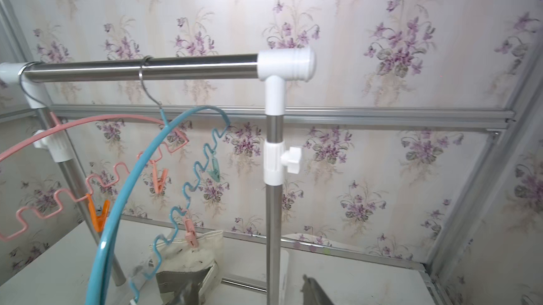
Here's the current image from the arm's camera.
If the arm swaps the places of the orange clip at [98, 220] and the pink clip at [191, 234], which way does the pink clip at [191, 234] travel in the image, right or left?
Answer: Left
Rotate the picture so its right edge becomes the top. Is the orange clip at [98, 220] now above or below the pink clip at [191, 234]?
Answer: Below
